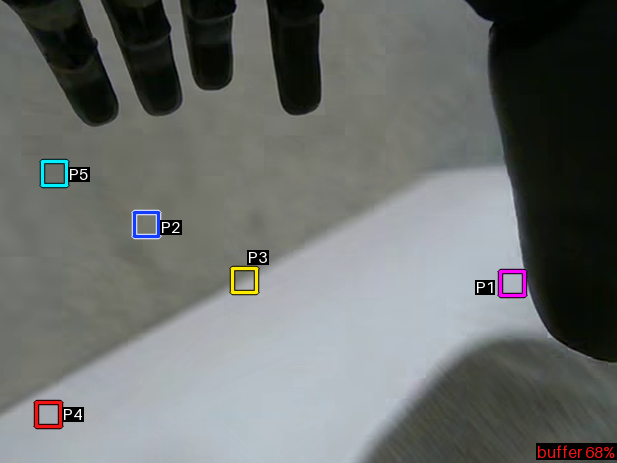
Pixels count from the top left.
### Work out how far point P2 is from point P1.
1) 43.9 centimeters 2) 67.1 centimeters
1

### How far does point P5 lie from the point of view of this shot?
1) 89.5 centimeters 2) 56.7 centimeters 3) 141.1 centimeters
2

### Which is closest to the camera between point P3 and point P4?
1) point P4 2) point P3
1

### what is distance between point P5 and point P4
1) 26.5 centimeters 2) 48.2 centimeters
1

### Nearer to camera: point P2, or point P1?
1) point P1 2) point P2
1

